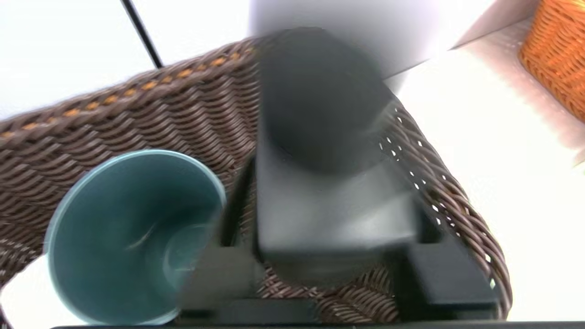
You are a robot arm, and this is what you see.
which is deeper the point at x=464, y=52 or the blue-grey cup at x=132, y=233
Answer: The point at x=464, y=52.
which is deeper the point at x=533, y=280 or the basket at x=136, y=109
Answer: The point at x=533, y=280.
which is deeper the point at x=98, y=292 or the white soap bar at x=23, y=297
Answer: The white soap bar at x=23, y=297.
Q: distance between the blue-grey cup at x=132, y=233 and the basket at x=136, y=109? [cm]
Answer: 7.6 cm.
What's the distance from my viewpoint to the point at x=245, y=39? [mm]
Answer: 179 mm.
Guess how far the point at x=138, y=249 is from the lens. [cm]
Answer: 18.9 cm.
